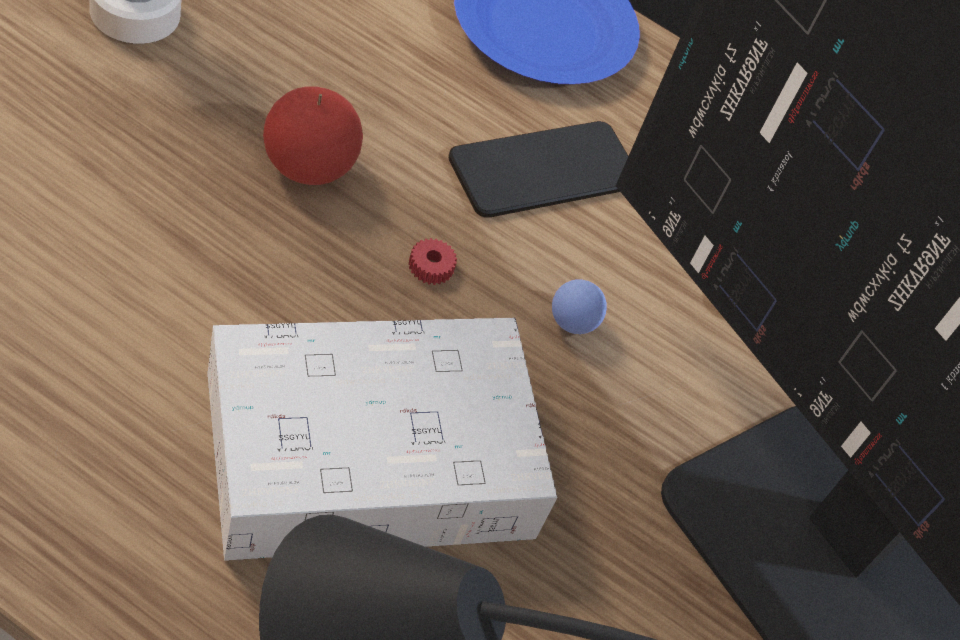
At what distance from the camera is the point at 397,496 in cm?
96.4

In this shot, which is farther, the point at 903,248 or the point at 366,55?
the point at 366,55

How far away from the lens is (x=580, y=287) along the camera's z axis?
1.128 m

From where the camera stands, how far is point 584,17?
137.0 centimetres

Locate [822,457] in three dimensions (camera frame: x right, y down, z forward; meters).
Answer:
(0.263, 0.105, 1.123)

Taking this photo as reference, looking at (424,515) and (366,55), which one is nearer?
(424,515)

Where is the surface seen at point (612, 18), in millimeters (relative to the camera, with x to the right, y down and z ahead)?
(124, -281, 1366)

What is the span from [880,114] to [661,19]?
98.8 cm

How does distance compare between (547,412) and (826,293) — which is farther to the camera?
(547,412)

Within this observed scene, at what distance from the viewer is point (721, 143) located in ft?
3.298

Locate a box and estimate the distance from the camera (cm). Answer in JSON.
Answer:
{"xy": [376, 431], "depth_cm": 99.0}

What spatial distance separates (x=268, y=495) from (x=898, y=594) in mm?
465

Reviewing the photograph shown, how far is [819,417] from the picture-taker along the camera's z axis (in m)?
1.021

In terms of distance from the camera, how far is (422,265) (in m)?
1.146

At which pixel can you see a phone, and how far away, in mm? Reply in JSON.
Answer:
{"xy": [539, 168], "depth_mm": 1240}

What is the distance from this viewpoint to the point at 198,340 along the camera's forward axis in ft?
3.534

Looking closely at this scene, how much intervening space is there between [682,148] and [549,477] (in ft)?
0.830

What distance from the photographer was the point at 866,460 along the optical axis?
0.996m

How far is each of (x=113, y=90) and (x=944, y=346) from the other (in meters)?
0.690
